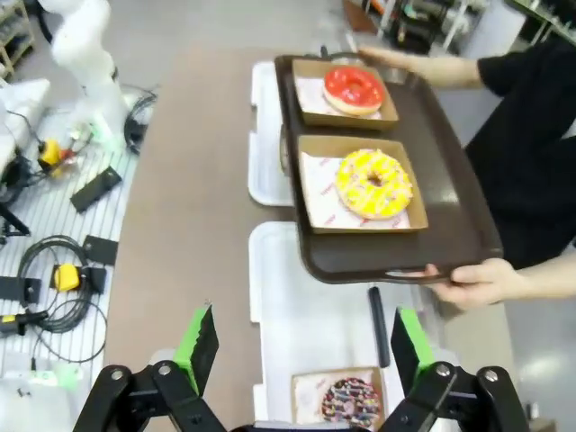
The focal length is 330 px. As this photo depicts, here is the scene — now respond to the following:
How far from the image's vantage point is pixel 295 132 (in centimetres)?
43.9

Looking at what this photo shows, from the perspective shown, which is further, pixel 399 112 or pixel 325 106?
pixel 399 112

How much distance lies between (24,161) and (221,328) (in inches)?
30.48

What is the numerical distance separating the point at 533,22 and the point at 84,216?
221.57 inches

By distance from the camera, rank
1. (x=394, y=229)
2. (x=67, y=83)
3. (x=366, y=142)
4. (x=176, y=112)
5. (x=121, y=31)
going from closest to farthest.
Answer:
(x=394, y=229) < (x=366, y=142) < (x=176, y=112) < (x=67, y=83) < (x=121, y=31)

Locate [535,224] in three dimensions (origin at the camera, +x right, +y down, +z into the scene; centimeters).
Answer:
(46.0, 0.2, 48.7)

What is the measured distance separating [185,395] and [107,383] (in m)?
0.03

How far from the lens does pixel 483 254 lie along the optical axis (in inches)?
15.65

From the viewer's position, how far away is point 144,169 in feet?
2.10

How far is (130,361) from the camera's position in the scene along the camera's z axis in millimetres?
459

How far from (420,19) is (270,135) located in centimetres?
253.6

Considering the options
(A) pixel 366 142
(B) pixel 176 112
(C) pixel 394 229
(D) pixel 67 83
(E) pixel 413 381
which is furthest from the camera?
(D) pixel 67 83

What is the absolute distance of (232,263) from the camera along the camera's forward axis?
0.57 meters

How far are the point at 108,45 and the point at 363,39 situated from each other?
7.482ft

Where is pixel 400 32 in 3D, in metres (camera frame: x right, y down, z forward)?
(1.000, -1.704, 2.460)

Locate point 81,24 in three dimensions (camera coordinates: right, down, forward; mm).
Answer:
(-465, -445, 526)

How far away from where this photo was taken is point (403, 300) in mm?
556

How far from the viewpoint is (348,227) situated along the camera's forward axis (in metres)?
0.37

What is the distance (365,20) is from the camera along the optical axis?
281.0 centimetres

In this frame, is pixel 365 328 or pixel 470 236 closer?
pixel 470 236

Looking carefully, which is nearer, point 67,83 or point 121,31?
point 67,83

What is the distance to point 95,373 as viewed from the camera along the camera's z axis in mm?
554

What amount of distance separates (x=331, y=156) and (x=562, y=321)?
7.319 feet
